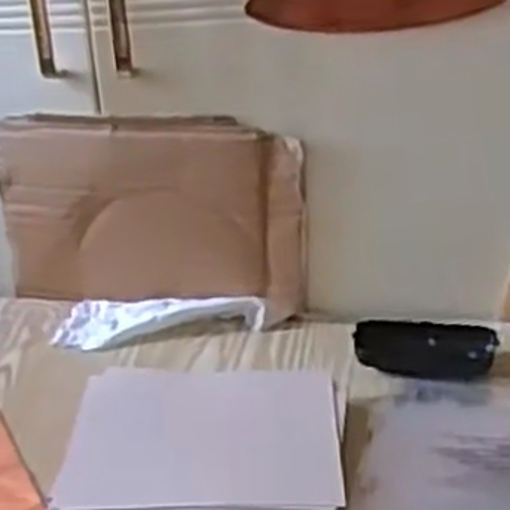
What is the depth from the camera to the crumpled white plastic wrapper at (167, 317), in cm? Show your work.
Edge pixels: (56, 327), (264, 321)
True size across the line of sight ≈ 18.4 cm
Apparent size = √((264 − 56)² + (327 − 321)²) = 208 px
Focal length ≈ 1080 px
Distance from the camera = focal length × true size ÷ apparent size = 1080 × 18.4 ÷ 208 = 95.5 cm
